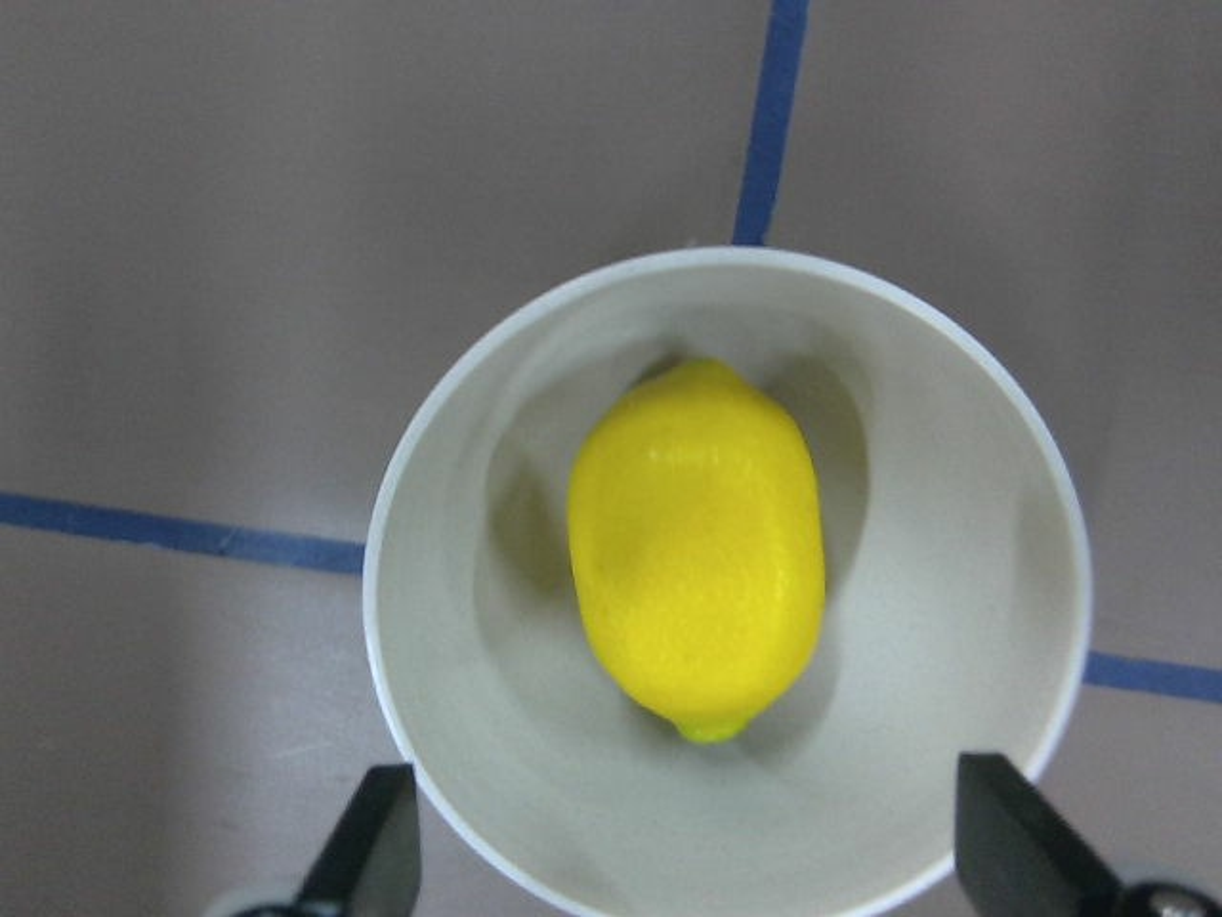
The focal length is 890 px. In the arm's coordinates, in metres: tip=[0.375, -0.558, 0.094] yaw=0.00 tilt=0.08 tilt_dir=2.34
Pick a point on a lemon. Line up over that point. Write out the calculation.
Lemon: at (694, 491)
Going straight down, the gripper lands at: (677, 695)
Offset right in the image ≈ 0.004 m
Offset up in the image ≈ 0.048 m
Image right, in the arm's axes = (cos(yaw), sin(yaw)) = (cos(0.00), sin(0.00)) = (1.000, 0.000)
Image up, in the arm's axes = (-sin(yaw), cos(yaw)) = (0.000, 1.000)
Move = offset right · image right + offset up · image up = 0.004 · (1.000, 0.000) + 0.048 · (0.000, 1.000) = (0.004, 0.048) m
New position = tip + move = (0.375, -0.558) + (0.004, 0.048) = (0.379, -0.510) m
Length of the move = √(0.004² + 0.048²) = 0.048 m
Lined up already (within 0.02 m)? 0.048 ≥ 0.02, so no
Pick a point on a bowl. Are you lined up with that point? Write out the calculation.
Bowl: at (957, 619)
Going straight down, the gripper lands at: (677, 695)
Offset right in the image ≈ 0.069 m
Offset up in the image ≈ 0.013 m
Image right, in the arm's axes = (cos(yaw), sin(yaw)) = (cos(0.00), sin(0.00)) = (1.000, 0.000)
Image up, in the arm's axes = (-sin(yaw), cos(yaw)) = (0.000, 1.000)
Move = offset right · image right + offset up · image up = 0.069 · (1.000, 0.000) + 0.013 · (0.000, 1.000) = (0.069, 0.013) m
New position = tip + move = (0.375, -0.558) + (0.069, 0.013) = (0.444, -0.545) m
Length of the move = √(0.069² + 0.013²) = 0.070 m
Lined up (within 0.02 m)? 0.070 ≥ 0.02, so no
